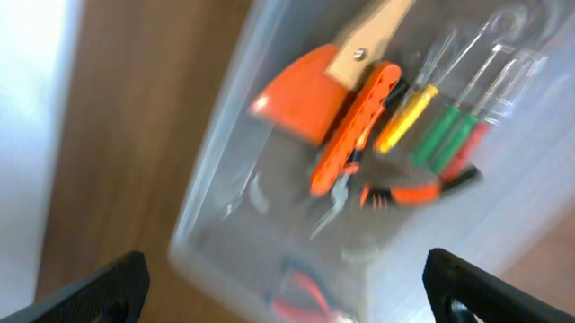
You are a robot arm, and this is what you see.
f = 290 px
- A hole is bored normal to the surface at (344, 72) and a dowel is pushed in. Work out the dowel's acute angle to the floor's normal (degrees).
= 23
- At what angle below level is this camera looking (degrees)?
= 67
